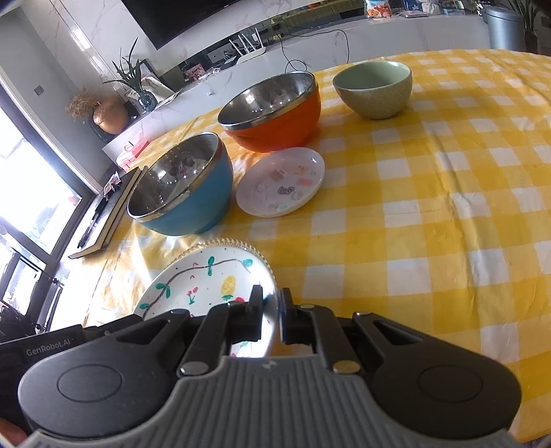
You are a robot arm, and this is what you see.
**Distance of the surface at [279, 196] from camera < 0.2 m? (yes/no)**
no

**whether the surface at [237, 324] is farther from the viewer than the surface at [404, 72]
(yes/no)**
no

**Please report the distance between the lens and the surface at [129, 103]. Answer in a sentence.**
From where the picture was taken, the surface at [129, 103] is about 1.710 m away.

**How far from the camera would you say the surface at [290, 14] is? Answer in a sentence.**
The depth of the surface at [290, 14] is 1.124 m.

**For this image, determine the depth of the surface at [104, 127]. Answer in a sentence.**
Measured from the camera, the surface at [104, 127] is 1.667 m away.

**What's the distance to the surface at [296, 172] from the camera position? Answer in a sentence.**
The z-distance from the camera to the surface at [296, 172] is 0.255 m.

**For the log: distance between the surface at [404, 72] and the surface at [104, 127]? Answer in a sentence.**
The straight-line distance between the surface at [404, 72] and the surface at [104, 127] is 2.209 m.

